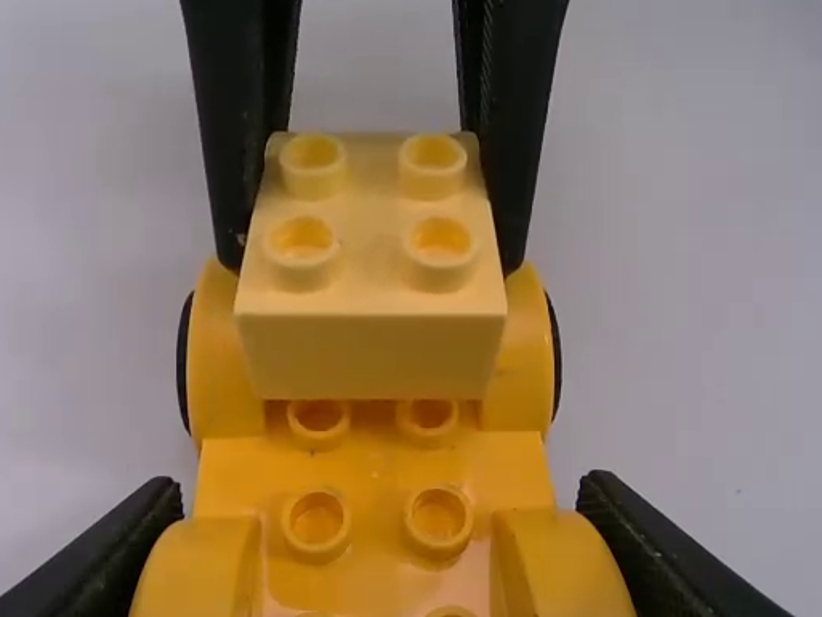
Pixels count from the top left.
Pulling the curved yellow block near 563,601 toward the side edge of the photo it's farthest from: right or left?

left

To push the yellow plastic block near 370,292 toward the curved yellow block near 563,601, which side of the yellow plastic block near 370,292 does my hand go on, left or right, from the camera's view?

left

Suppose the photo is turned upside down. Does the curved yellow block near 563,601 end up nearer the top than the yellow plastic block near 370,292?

yes

